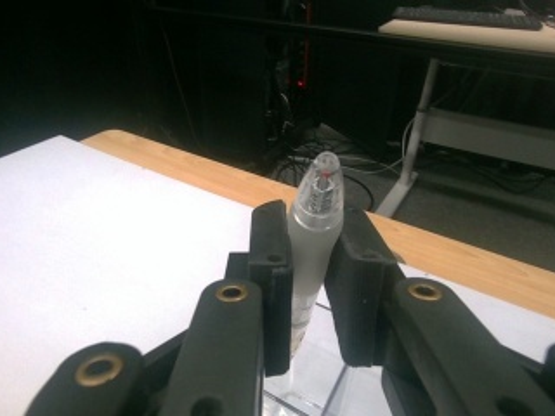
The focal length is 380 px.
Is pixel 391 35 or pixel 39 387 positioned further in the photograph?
pixel 391 35

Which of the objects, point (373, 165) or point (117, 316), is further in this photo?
point (373, 165)

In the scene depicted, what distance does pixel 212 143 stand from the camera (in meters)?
1.631

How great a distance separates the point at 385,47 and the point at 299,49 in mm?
1096

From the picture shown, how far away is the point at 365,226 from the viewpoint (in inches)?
3.60

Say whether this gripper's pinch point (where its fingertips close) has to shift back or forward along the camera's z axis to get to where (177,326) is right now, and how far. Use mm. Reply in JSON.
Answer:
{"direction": "forward", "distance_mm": 206}

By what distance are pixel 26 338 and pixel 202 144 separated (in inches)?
54.44

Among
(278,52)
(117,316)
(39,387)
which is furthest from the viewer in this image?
(278,52)

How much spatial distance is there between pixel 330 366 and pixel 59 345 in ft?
0.713

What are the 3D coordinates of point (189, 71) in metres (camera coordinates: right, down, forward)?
(-0.339, -0.525, 1.437)

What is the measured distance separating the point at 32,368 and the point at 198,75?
135.0 cm

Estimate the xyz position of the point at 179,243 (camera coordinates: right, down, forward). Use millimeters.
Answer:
(-107, 39, 407)

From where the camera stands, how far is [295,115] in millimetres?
2152

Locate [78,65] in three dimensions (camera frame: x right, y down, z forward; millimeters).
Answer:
(-635, -458, 1174)

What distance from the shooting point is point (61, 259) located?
0.377 m

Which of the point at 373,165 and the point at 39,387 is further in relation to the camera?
the point at 373,165

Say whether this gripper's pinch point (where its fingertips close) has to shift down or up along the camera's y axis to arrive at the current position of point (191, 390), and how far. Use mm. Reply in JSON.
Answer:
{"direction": "down", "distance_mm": 17}

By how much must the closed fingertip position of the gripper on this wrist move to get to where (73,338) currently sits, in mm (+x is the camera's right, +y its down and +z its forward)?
(-172, 101, 189)

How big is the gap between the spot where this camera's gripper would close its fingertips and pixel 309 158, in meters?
1.967

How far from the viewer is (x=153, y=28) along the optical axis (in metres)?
1.306

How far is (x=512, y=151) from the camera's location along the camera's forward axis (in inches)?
62.02

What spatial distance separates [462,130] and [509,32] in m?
0.524

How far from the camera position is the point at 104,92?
128.7 cm

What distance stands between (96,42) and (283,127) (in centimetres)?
105.3

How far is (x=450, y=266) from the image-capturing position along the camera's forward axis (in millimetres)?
416

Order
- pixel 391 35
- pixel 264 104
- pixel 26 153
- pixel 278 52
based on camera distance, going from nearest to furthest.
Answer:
pixel 26 153 < pixel 391 35 < pixel 264 104 < pixel 278 52

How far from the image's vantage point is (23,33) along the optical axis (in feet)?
3.268
